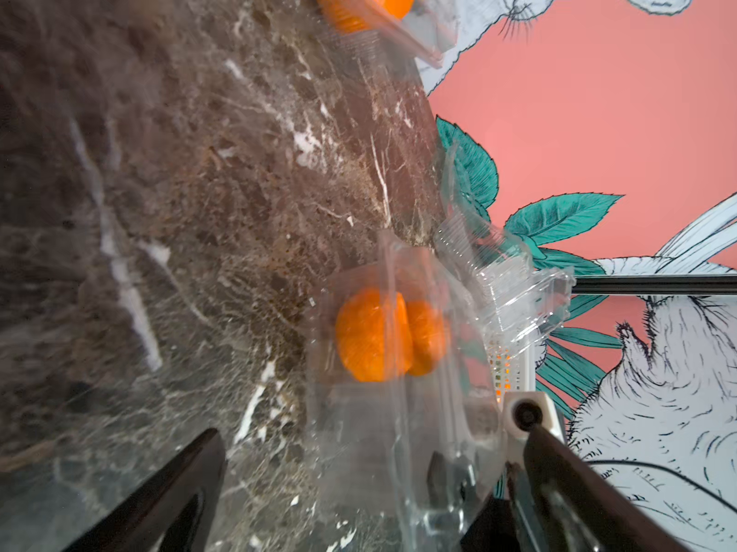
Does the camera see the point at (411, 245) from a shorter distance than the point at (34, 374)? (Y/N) N.
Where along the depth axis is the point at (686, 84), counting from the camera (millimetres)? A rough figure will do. 378mm.
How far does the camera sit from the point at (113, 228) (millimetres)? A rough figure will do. 108mm.
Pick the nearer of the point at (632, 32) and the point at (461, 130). The point at (632, 32).
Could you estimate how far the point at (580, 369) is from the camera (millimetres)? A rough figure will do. 729mm.
